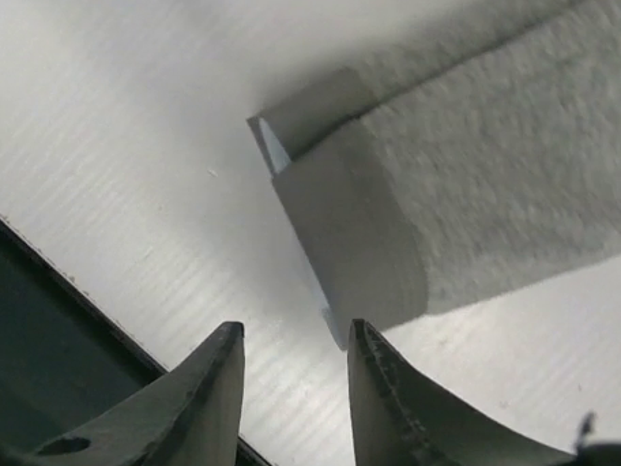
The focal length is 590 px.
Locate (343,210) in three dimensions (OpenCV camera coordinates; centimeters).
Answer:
(0.9, -0.7, 17.2)

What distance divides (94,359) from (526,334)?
16.0 centimetres

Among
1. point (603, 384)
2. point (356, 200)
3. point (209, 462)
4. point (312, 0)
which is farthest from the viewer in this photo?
point (603, 384)

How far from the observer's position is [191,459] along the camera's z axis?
7.7 cm

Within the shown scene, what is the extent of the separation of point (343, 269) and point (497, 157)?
6.0 centimetres

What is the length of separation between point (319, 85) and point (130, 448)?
0.150 metres

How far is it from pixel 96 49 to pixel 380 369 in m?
0.151

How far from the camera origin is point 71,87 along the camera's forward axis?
199 mm

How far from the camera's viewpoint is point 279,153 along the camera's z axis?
0.626 ft

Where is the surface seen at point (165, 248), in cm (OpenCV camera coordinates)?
(-5.3, 0.5, 20.9)

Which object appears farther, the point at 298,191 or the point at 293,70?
the point at 293,70

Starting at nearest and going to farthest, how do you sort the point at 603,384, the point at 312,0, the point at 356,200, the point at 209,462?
1. the point at 209,462
2. the point at 356,200
3. the point at 312,0
4. the point at 603,384

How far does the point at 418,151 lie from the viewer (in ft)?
0.581

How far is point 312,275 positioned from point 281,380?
42 mm

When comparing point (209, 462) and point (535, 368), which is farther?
point (535, 368)

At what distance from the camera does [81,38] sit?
7.76 inches

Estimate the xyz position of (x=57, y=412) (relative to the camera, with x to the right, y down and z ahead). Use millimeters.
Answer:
(-97, 68, 218)

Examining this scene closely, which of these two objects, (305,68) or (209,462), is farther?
(305,68)

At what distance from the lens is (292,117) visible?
192 millimetres

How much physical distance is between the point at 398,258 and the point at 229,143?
0.236 feet

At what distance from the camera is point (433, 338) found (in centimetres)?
21.7

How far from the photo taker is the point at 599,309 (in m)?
0.216

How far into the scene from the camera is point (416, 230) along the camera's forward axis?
0.175 meters
